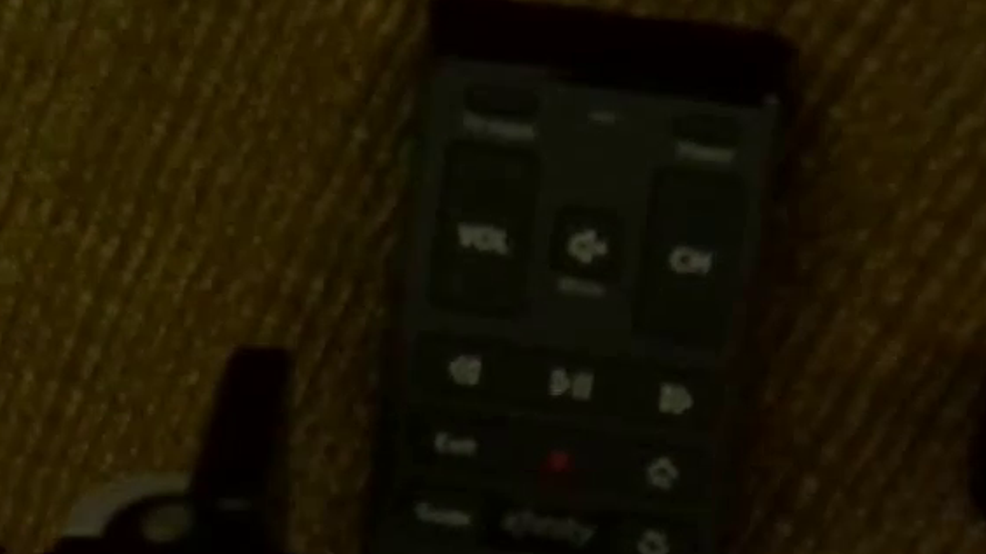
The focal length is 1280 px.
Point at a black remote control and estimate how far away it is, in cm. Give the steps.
Position in the image: (579, 313)
Edge pixels: (391, 322), (757, 367)
Apparent size = √((757 - 391)² + (367 - 322)²) = 369 px
Physical size ≈ 4.4 cm
Distance from the camera = focal length × physical size / apparent size = 1280 × 4.4 / 369 = 15.3 cm
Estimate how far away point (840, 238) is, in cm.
16.0
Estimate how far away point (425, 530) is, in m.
0.158
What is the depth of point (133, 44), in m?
0.171
